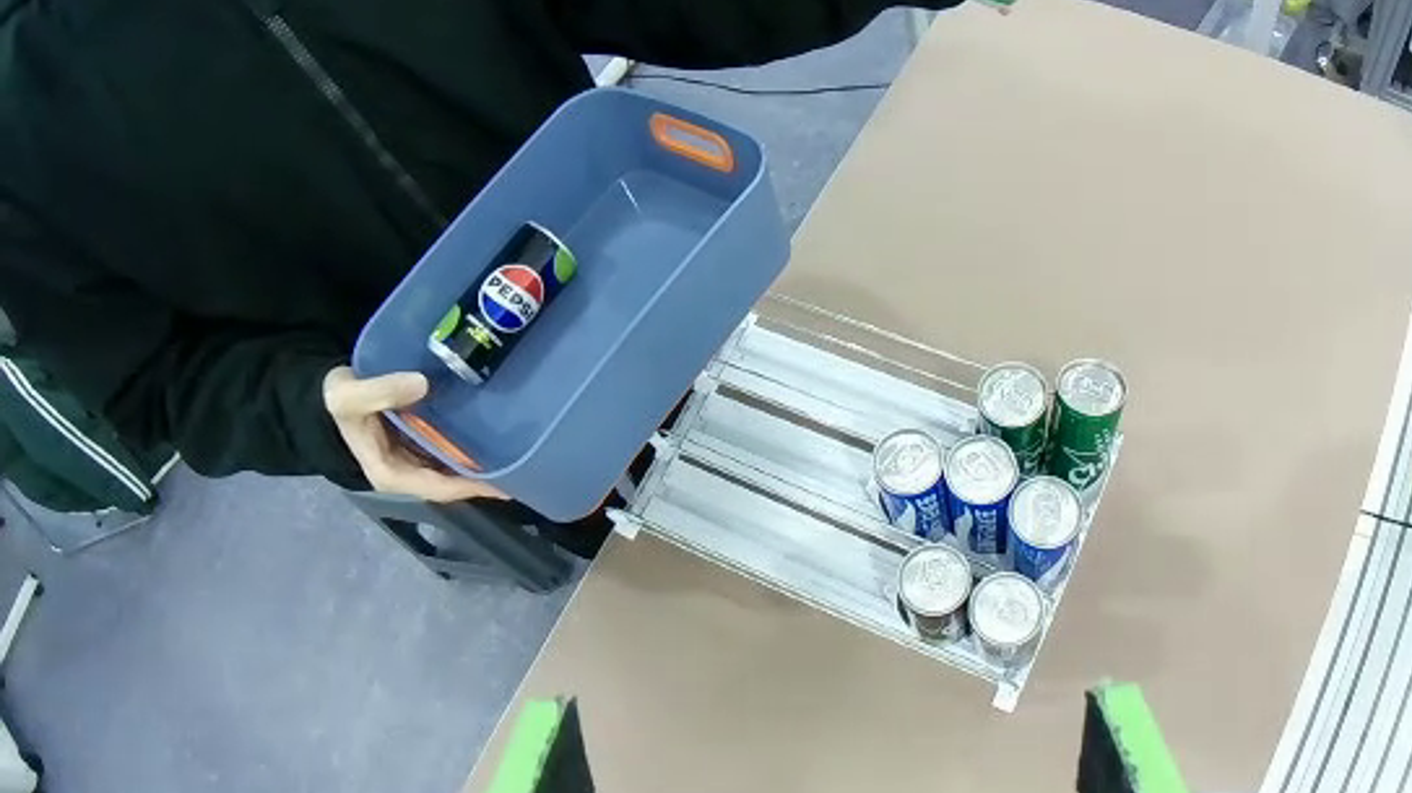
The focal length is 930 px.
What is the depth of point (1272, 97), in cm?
91.3
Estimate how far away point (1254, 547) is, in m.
0.729
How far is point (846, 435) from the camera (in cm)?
82.5
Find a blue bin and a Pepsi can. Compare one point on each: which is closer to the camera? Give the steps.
Blue bin: pixel (656, 191), depth ≈ 69.7 cm
Pepsi can: pixel (482, 331), depth ≈ 61.5 cm
Comparison: 61.5 < 69.7
Answer: Pepsi can
